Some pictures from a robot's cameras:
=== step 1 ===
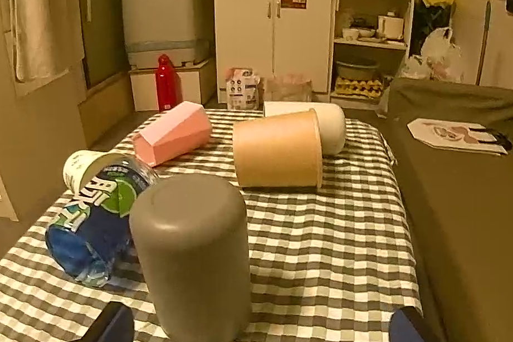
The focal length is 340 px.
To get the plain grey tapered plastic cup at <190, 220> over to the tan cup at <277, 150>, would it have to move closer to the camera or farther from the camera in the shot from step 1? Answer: farther
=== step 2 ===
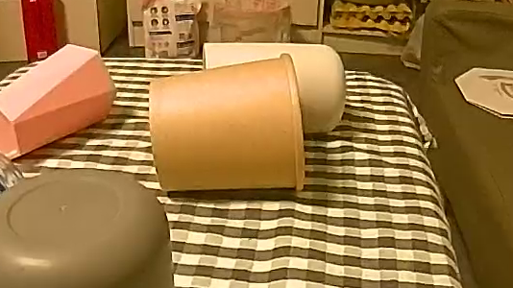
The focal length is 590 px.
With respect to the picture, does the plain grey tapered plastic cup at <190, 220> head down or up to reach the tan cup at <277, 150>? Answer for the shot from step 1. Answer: up
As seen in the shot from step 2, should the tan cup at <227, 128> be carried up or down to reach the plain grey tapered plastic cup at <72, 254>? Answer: down
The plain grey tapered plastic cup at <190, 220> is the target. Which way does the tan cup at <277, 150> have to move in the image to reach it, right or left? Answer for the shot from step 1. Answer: left
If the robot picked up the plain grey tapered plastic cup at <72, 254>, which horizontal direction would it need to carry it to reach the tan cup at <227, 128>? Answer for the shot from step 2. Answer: right
